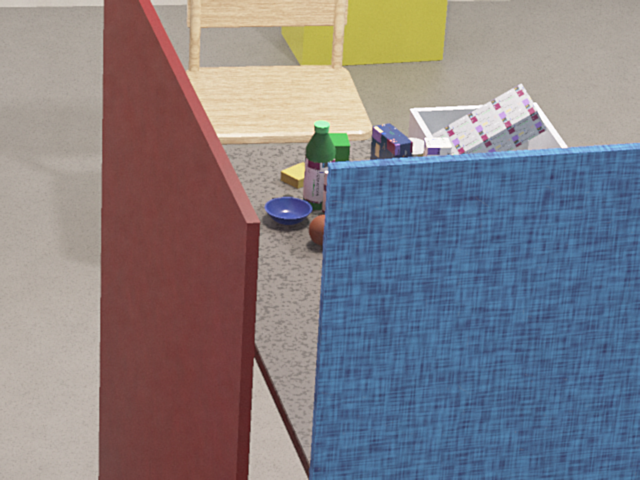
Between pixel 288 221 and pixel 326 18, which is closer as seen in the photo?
pixel 288 221

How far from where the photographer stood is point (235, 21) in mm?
6221

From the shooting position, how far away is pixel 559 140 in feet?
15.181

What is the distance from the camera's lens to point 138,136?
170.11 inches

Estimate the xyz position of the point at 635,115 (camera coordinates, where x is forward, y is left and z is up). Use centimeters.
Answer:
(727.6, -96.0, 37.9)

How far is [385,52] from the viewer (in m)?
7.503

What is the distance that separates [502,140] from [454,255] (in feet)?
3.167

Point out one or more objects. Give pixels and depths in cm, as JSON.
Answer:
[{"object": "box", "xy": [495, 125], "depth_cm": 452.0}, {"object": "bottle", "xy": [317, 164], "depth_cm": 452.9}]

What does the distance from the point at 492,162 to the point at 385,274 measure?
233mm

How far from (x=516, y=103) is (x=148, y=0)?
0.761m

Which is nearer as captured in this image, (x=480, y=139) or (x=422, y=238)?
(x=422, y=238)

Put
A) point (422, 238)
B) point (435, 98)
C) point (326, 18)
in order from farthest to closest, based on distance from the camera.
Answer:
point (435, 98) → point (326, 18) → point (422, 238)

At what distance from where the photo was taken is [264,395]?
5.722m

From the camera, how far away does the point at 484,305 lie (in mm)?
3656

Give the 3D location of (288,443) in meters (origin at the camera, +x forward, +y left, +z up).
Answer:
(5.540, 0.073, -0.471)

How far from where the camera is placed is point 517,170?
140.06 inches

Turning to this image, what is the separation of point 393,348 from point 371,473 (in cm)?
22.6

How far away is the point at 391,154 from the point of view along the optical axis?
14.567 ft
